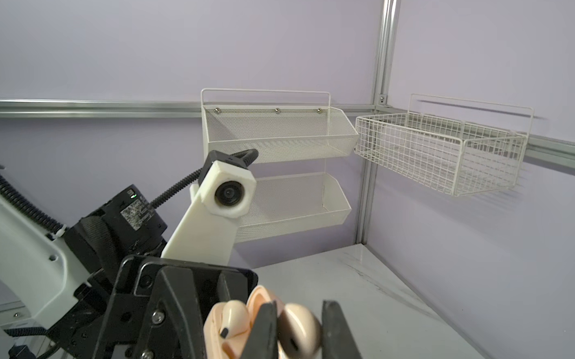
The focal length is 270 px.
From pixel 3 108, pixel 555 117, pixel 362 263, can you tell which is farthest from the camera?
pixel 362 263

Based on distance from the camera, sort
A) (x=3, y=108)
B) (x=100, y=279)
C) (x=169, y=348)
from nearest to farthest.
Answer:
(x=169, y=348) < (x=100, y=279) < (x=3, y=108)

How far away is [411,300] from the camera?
660mm

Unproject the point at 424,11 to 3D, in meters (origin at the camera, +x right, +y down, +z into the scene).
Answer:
(0.318, -0.363, 0.602)

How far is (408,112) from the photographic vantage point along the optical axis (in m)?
0.658

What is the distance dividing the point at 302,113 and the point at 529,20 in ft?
1.483

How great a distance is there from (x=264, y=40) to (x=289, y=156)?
0.260 meters

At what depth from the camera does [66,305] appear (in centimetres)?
23.6

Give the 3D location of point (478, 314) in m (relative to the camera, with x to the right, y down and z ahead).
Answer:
(0.392, 0.256, 0.563)

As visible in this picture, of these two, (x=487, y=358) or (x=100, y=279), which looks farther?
(x=487, y=358)

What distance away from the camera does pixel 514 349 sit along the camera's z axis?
1.660 ft

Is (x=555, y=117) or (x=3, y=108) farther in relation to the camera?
(x=3, y=108)

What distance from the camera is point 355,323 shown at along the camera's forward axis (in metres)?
0.598

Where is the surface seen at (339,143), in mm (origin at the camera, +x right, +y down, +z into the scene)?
(117, -76, 602)

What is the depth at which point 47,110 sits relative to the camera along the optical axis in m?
0.513

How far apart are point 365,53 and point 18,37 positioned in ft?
2.371

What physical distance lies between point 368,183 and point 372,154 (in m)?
0.244

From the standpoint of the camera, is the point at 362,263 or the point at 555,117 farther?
the point at 362,263

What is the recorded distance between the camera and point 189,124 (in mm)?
617

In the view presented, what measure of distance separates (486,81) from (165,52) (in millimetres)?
630

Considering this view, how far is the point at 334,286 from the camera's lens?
27.41 inches

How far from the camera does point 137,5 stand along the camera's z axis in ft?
1.695

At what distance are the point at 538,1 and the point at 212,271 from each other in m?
0.589
